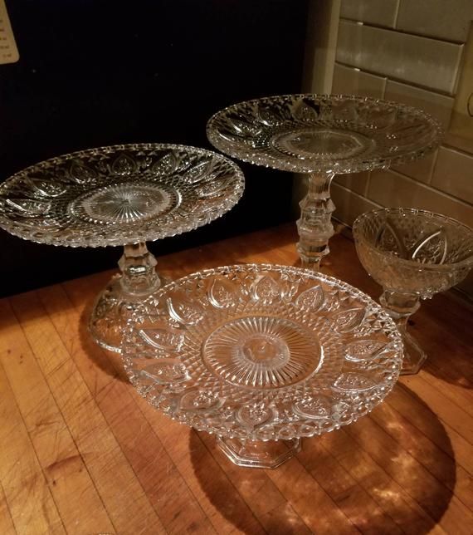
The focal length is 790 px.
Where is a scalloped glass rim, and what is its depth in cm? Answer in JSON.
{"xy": [265, 394], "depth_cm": 81.7}
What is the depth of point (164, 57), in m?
1.09
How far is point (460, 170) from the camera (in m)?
1.06
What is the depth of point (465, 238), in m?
1.02
